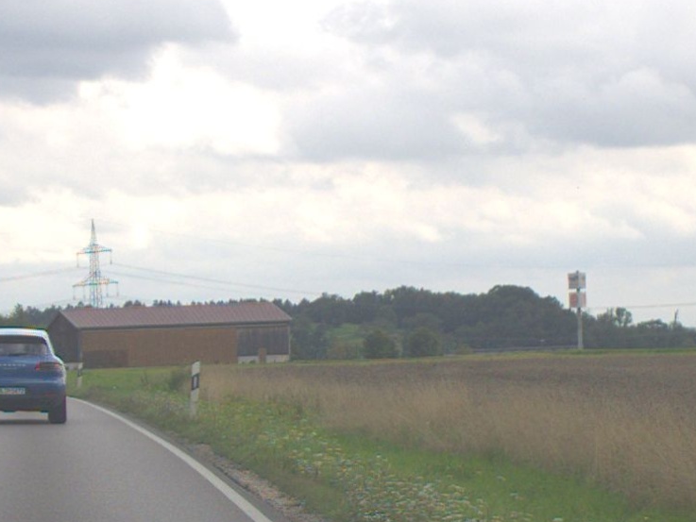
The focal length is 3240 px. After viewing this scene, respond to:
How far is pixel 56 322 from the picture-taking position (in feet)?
170

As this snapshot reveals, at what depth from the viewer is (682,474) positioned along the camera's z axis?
95.5ft

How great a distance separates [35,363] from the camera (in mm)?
52783

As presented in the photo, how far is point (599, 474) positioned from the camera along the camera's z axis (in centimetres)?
3345
